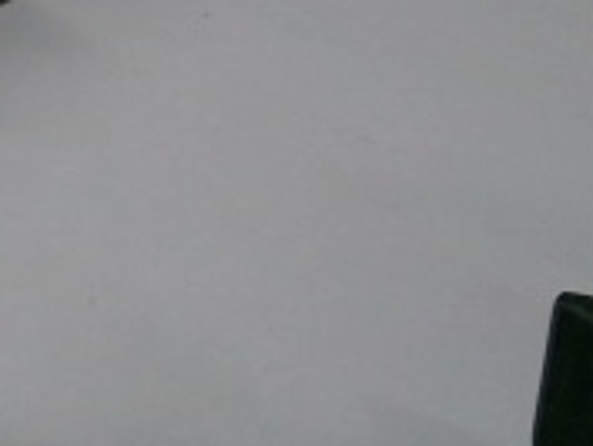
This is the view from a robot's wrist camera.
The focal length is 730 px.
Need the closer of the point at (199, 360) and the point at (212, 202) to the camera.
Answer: Looks like the point at (199, 360).
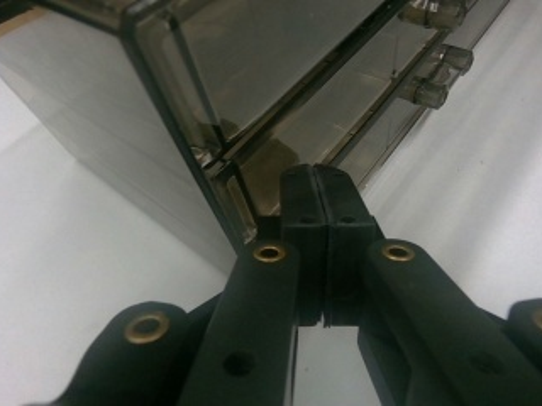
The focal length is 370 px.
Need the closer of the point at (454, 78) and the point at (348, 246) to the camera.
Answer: Looks like the point at (348, 246).
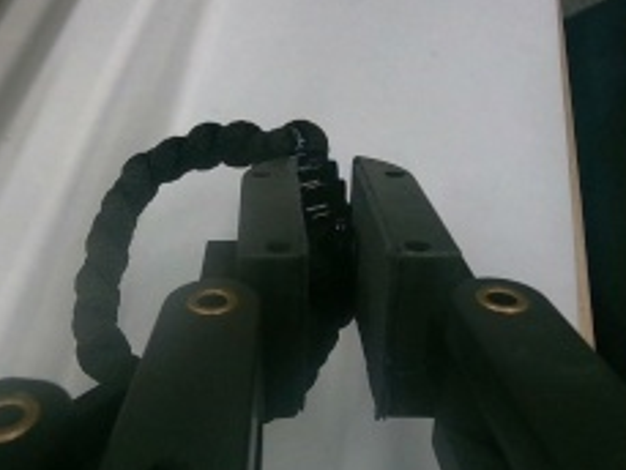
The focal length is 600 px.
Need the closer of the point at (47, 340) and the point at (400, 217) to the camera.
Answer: Looks like the point at (400, 217).
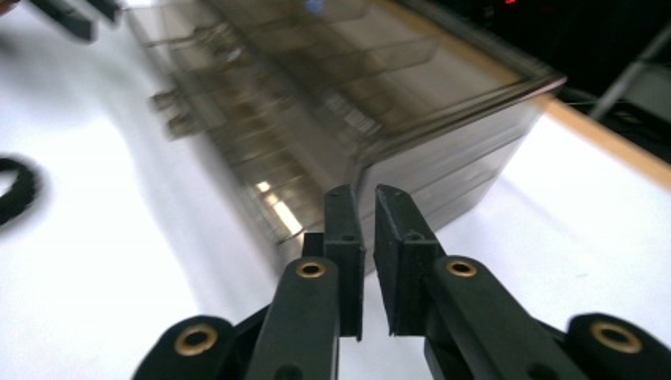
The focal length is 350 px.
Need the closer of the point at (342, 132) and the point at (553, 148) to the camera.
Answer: Looks like the point at (342, 132).
